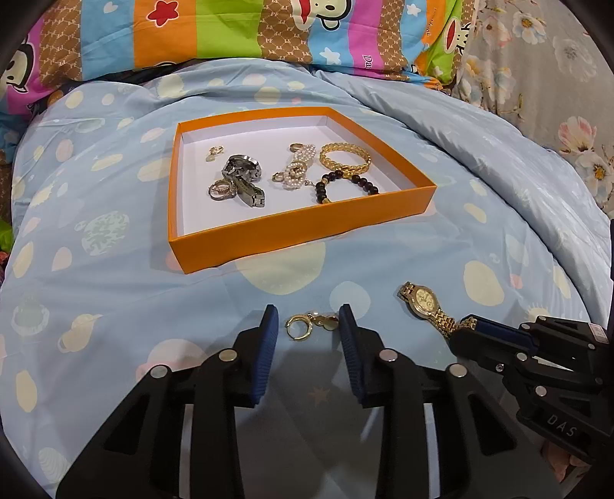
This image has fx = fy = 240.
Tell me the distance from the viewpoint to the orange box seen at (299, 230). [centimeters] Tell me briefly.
The orange box seen at (299, 230) appears at a camera distance of 14.6 cm.
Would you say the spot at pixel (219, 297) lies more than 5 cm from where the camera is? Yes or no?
yes
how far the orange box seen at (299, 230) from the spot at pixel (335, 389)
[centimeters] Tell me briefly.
From the orange box seen at (299, 230) to the spot at pixel (335, 389) it is 9.4 cm.
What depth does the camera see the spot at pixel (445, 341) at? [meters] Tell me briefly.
The estimated depth of the spot at pixel (445, 341) from the camera is 0.121 m.
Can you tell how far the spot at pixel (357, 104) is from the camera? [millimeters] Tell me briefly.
Relative to the camera, the spot at pixel (357, 104) sits at a depth of 406 mm.
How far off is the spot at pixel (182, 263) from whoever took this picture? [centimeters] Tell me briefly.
Measured from the camera, the spot at pixel (182, 263) is 12.5 cm away.
